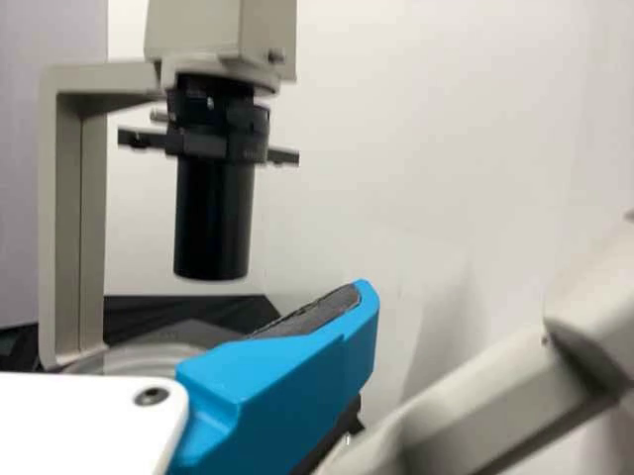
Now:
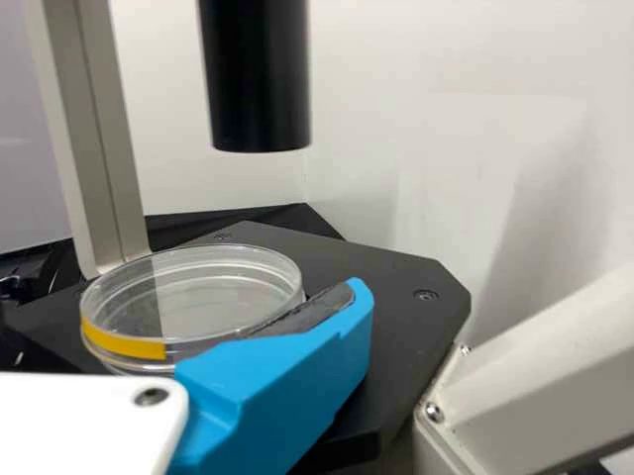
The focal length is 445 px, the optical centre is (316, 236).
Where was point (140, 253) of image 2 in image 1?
[95, 346]
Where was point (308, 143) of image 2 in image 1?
[241, 277]
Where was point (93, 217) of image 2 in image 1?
[62, 310]
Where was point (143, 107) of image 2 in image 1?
[121, 194]
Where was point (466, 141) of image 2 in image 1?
[391, 266]
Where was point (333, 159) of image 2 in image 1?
[290, 260]
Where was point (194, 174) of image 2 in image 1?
[159, 259]
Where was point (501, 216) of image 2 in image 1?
[414, 334]
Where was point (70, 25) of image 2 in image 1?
[74, 161]
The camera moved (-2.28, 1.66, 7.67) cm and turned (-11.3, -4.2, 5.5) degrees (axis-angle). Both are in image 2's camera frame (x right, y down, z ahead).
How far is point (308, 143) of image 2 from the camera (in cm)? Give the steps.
Match in image 1: (241, 277)
Lens distortion: small
Without the rotation = (241, 277) rotated by (11.3, 4.2, -5.5) degrees = (274, 194)
Shift in y = 194 - 143 = 51 px
Pixels from centre = 194 - 236 = -42 px
Depth = (focal length * move down - pixels from centre * move ahead) / shift = (445 * 1.66 - (-42) * 7.67) / 51 = (738.7 - (-322.14)) / 51 = 1060.84 / 51 = 20.8 cm
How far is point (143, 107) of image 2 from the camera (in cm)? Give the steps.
Match in image 1: (121, 194)
Lens distortion: small
Without the rotation = (121, 194) rotated by (11.3, 4.2, -5.5) degrees = (146, 123)
Shift in y = 123 - 107 = 16 px
Pixels from centre = 123 - 236 = -113 px
Depth = (focal length * move down - pixels from centre * move ahead) / shift = (445 * 1.66 - (-113) * 7.67) / 16 = (738.7 - (-866.71)) / 16 = 1605.41 / 16 = 100.3 cm
